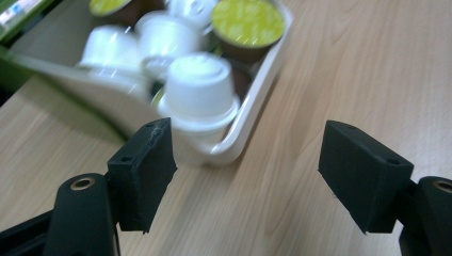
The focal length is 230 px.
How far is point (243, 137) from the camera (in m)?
0.142
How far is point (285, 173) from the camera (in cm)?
17.1
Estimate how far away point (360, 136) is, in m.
0.083
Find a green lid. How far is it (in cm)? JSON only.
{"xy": [246, 19], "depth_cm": 16.2}
